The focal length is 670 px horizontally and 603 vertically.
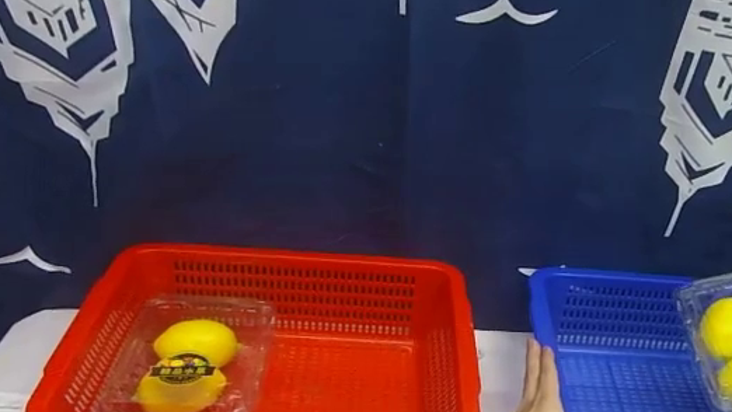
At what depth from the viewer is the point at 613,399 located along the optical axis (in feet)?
2.164

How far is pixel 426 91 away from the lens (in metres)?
0.591

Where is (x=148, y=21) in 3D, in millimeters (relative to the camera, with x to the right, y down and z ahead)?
(-165, -155, 568)

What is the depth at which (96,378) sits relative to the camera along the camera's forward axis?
23.11 inches

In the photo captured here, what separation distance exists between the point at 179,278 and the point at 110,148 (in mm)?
161

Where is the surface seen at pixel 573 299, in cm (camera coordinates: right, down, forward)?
(23.1, 11.3, 71.8)

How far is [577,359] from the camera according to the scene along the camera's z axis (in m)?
0.706

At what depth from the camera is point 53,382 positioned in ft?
1.767

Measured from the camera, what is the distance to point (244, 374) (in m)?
0.612

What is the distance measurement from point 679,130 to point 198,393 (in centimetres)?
50.7

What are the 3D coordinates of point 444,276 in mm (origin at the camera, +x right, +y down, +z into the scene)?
(82, 81, 682)

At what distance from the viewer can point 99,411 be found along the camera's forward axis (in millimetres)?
571

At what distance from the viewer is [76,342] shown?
1.895 feet

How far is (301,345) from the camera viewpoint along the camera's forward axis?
726mm
